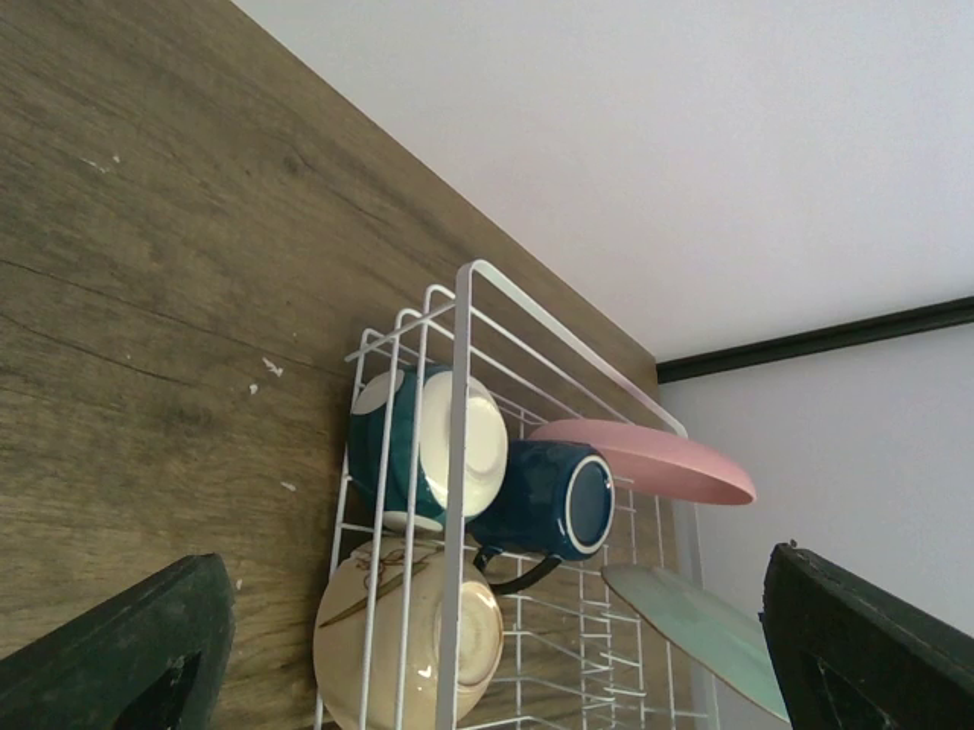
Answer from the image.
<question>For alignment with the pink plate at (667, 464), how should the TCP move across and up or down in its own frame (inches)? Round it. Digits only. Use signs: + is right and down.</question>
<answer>(+5, +7)</answer>
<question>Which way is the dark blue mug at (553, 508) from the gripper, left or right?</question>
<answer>right</answer>
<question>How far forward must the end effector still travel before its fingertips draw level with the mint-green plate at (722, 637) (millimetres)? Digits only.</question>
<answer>199</answer>
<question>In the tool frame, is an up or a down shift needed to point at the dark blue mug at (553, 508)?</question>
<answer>down</answer>
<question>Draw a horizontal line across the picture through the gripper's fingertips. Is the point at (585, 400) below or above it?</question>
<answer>above</answer>
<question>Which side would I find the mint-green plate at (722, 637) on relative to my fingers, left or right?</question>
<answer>right</answer>
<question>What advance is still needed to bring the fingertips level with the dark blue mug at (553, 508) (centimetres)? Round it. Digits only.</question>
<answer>25</answer>
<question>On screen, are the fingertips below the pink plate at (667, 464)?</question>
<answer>yes</answer>
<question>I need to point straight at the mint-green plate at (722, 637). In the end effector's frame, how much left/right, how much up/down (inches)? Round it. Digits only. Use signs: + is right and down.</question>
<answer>(+6, +10)</answer>
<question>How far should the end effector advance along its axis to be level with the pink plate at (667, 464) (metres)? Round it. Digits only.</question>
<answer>0.31</answer>
